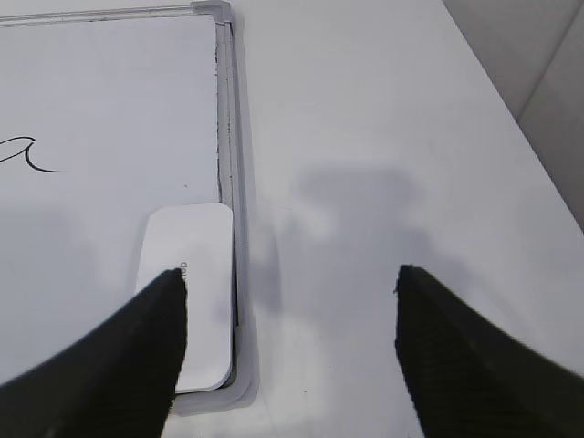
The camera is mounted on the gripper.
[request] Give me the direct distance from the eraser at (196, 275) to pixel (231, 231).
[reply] They're about 4.2 cm apart.
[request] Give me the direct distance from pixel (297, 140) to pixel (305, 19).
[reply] They're about 20.5 cm apart.
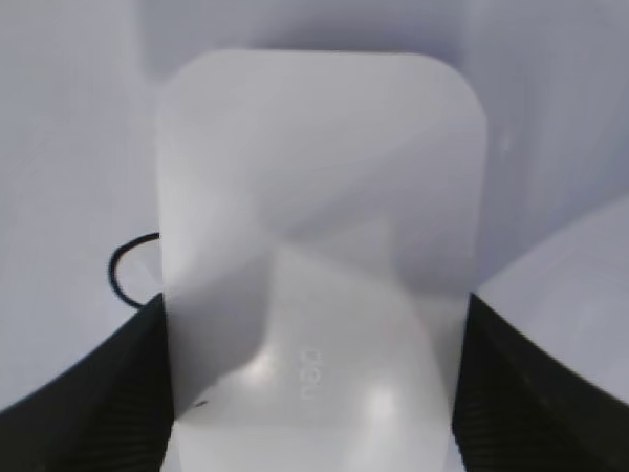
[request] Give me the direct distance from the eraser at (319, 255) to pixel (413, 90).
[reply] They're about 3.6 cm apart.
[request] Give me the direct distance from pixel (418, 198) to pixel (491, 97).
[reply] They're about 4.1 cm apart.
